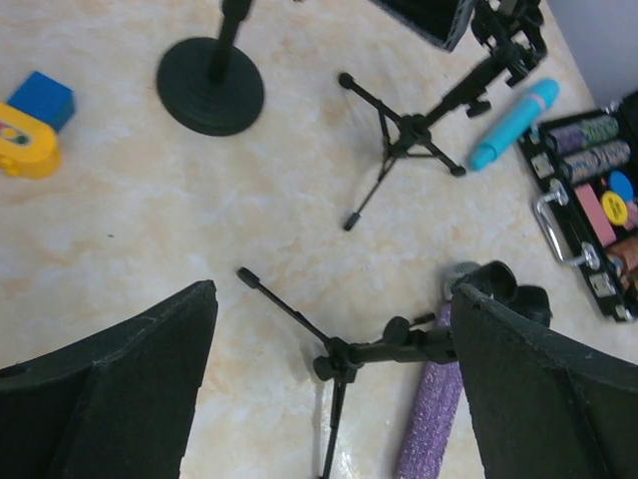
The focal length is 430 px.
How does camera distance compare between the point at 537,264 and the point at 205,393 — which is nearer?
the point at 205,393

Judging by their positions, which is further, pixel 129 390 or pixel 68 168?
pixel 68 168

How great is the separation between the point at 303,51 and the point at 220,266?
285 millimetres

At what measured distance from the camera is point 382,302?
456 millimetres

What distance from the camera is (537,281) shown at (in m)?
0.558

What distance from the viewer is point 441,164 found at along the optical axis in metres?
0.551

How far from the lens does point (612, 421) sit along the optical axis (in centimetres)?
6.1

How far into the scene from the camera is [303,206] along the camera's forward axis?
45.2cm

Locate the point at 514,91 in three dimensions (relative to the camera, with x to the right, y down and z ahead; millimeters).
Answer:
(307, -232, 664)

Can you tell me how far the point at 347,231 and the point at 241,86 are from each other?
0.187 metres

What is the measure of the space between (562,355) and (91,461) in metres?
0.090

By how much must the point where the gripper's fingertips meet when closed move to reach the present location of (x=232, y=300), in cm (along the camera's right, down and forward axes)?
(-8.2, 3.6, 24.5)

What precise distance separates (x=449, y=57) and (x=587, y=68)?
0.379 meters

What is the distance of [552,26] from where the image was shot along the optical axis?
30.35 inches

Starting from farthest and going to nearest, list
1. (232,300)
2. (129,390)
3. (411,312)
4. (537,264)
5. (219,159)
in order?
(537,264)
(411,312)
(219,159)
(232,300)
(129,390)

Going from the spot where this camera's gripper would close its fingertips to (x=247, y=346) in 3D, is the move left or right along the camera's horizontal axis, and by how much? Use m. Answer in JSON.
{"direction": "left", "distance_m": 0.067}

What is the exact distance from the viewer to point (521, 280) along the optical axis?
548 millimetres

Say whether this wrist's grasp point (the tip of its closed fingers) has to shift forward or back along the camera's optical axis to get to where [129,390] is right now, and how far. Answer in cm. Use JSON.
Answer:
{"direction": "back", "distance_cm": 6.0}

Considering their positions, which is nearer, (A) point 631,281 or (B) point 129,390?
(B) point 129,390

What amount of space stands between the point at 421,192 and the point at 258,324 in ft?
0.848

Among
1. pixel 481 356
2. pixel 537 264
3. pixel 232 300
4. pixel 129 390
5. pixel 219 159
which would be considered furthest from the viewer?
pixel 537 264

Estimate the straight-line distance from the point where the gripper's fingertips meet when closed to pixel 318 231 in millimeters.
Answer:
303

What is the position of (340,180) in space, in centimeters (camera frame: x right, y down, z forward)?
(2.4, -6.6, 48.1)

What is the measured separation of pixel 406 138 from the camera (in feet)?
1.494

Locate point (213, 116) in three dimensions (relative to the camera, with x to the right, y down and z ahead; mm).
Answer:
(-103, -121, 426)

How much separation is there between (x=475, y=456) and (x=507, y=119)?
0.432 meters

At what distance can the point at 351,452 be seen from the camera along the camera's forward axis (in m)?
0.396
